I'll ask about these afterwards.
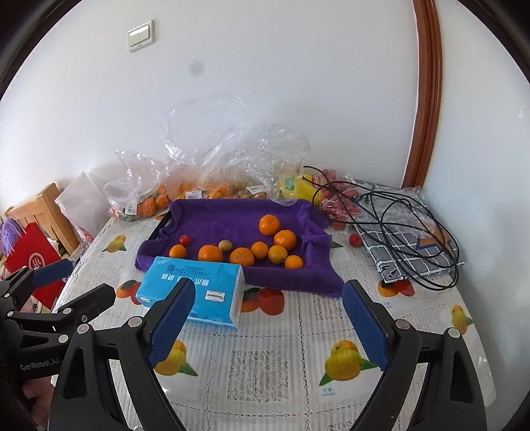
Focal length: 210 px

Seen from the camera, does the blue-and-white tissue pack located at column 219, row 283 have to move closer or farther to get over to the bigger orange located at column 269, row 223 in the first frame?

farther

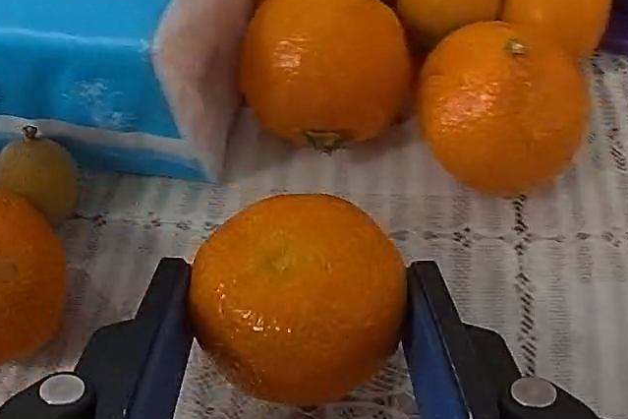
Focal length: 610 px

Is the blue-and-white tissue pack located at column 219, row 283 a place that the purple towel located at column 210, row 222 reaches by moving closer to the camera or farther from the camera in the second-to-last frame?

closer

